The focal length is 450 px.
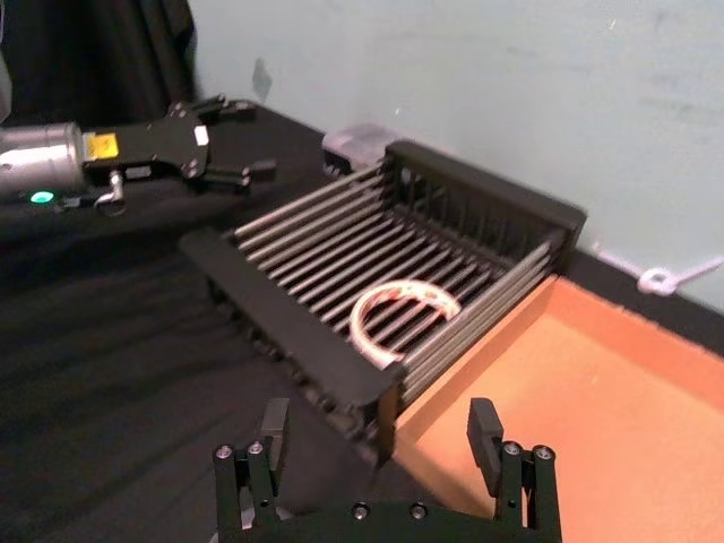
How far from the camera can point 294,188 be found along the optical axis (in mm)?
594

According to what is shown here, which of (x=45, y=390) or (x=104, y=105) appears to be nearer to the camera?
(x=45, y=390)

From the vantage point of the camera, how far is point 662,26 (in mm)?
333

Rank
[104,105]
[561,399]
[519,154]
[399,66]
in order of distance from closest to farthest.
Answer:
[561,399], [519,154], [399,66], [104,105]

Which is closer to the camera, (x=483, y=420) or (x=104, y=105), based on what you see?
(x=483, y=420)

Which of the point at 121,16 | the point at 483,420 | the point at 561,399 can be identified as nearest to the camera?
the point at 483,420

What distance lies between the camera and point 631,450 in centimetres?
29.7

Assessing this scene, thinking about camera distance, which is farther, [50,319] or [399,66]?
[399,66]

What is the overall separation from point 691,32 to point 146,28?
933 mm

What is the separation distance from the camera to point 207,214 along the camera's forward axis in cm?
55.2

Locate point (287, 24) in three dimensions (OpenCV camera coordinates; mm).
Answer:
(-117, -388, 676)

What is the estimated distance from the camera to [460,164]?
1.425 ft

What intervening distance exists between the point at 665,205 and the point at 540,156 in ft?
0.414

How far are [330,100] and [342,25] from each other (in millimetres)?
114

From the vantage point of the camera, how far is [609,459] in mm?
292

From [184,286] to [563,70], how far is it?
41.5cm

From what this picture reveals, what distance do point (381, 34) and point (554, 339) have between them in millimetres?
417

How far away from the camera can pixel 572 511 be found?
0.882 ft

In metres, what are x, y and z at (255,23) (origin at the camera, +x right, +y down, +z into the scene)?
(-0.184, -0.428, 0.742)

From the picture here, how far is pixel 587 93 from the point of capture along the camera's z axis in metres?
0.395

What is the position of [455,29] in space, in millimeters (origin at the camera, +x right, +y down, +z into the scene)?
(96, -263, 468)

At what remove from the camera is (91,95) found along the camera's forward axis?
2.980ft

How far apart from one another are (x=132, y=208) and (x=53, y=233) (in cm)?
9.3
